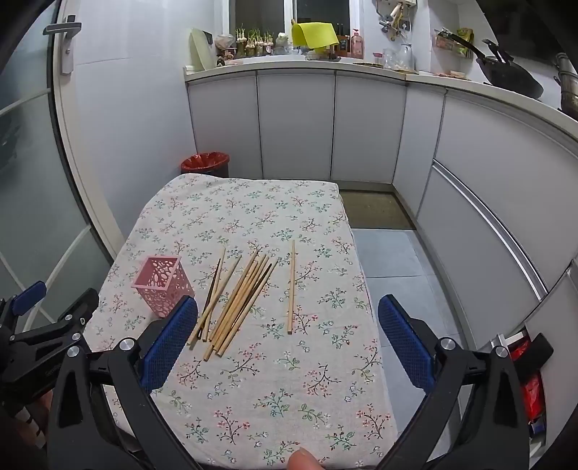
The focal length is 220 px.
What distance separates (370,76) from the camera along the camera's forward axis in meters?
0.880

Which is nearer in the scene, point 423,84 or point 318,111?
point 423,84

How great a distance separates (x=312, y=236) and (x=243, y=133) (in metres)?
0.880

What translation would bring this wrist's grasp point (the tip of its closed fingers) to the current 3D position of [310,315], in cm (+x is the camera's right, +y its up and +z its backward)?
(3.7, -10.3, -24.5)

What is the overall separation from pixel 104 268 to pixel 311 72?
3.905ft

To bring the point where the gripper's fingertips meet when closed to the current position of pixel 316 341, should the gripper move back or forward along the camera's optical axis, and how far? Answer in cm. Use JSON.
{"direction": "forward", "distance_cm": 20.4}

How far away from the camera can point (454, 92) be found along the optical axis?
1.714 feet

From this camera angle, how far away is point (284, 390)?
269mm

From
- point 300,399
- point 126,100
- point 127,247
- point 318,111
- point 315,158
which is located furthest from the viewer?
point 315,158

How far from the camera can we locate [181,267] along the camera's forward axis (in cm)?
35.7

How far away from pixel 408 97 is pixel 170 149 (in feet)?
4.142

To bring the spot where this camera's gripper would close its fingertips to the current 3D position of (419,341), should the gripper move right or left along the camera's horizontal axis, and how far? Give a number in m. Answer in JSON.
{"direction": "right", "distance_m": 0.051}

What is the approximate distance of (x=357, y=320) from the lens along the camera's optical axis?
1.172 ft

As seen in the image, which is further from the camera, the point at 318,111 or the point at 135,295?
the point at 318,111

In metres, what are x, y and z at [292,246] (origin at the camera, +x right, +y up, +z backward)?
(0.009, -0.024, -0.516)

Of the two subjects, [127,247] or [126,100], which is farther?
[126,100]

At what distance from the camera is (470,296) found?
0.537 metres

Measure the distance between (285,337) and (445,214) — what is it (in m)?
0.779

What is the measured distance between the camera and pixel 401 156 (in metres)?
1.111

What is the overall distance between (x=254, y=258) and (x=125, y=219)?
568mm

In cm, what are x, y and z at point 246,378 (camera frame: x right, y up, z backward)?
(-6.4, -21.5, -28.4)

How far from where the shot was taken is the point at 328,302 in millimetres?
393

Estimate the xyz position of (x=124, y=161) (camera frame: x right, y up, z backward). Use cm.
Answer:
(-60.5, 27.6, -61.8)

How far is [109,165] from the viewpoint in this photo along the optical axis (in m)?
0.544

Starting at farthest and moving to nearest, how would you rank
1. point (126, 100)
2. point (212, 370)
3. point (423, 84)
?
1. point (423, 84)
2. point (126, 100)
3. point (212, 370)

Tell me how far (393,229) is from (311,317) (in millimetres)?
866

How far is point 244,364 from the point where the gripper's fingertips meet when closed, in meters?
0.250
